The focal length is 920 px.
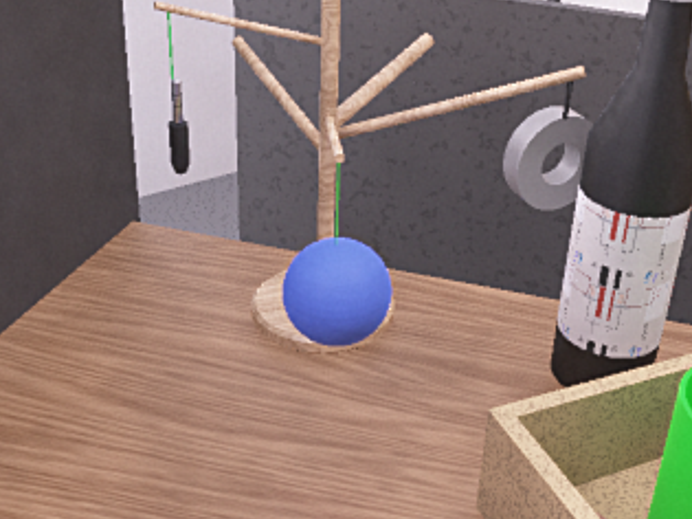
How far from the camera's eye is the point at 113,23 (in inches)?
30.13

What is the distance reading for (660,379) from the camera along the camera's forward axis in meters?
0.552

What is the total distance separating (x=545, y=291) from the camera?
1069mm

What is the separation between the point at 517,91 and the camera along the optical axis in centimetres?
60.6

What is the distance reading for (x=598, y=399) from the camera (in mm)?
538

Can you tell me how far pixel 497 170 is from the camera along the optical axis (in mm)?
1015

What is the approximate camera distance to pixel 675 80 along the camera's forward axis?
54.8 centimetres

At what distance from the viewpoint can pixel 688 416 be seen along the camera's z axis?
47.1cm

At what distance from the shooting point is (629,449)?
57.5 cm
